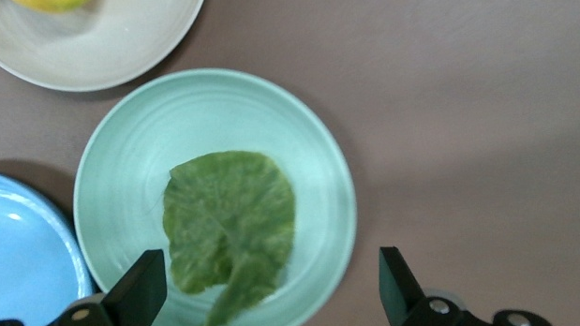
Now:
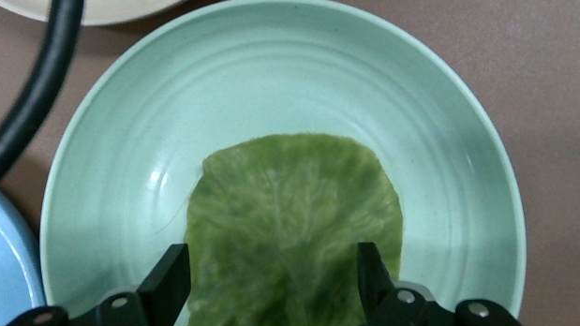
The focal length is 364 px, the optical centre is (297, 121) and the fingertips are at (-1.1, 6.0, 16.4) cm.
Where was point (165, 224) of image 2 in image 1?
[150, 208]
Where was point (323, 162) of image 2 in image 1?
[244, 166]
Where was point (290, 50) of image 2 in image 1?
[219, 96]
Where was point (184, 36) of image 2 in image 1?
[149, 93]
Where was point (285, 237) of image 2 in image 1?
[223, 213]
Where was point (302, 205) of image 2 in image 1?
[233, 193]
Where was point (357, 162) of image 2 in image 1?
[264, 166]
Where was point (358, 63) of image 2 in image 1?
[262, 103]
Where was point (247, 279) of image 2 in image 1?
[203, 239]
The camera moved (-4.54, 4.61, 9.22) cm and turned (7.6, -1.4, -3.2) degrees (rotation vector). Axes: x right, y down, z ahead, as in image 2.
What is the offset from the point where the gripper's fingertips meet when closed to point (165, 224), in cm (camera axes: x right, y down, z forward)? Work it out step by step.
Match in image 1: (150, 208)
Lens distortion: small
Without the rotation = (150, 208) rotated by (-7.6, 1.4, 3.2) degrees = (148, 251)
Parallax in y = 251 - 224 = 27 px
Pixels from centre = 251 - 121 = 130 px
Depth = (focal length * move down - pixels from centre * move ahead) / parallax = (364 * 4.61 - 130 * 9.22) / 27 = (1678.04 - 1198.6) / 27 = 479.44 / 27 = 17.8 cm
Right of the camera = (x - centre x) * depth / focal length = (165 - 297) * 17.8 / 364 = -6.5 cm
Down from the camera = (y - centre y) * depth / focal length = (224 - 121) * 17.8 / 364 = 5.0 cm
Offset = (right, down, depth) - fingertips = (-6.5, 5.0, 17.8) - (-1.1, 6.0, 16.4) = (-5.4, -1.0, 1.4) cm
Between the fingers? no
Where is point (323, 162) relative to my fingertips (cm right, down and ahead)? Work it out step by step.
Match in image 1: (244, 166)
Lens distortion: small
Without the rotation = (244, 166) rotated by (-7.6, 1.4, 3.2) degrees = (248, 213)
Parallax in x = 248 - 323 = -75 px
Pixels from centre = 248 - 297 = -49 px
Depth = (focal length * move right - pixels from centre * move ahead) / parallax = (364 * (-4.54) - (-49) * 9.22) / (-75) = (-1652.56 - (-451.78)) / (-75) = -1200.78 / (-75) = 16.0 cm
Right of the camera = (x - centre x) * depth / focal length = (323 - 297) * 16.0 / 364 = 1.1 cm
Down from the camera = (y - centre y) * depth / focal length = (162 - 121) * 16.0 / 364 = 1.8 cm
Offset = (right, down, depth) - fingertips = (1.1, 1.8, 16.0) - (-1.1, 6.0, 16.4) = (2.2, -4.2, -0.4) cm
Between the fingers? no
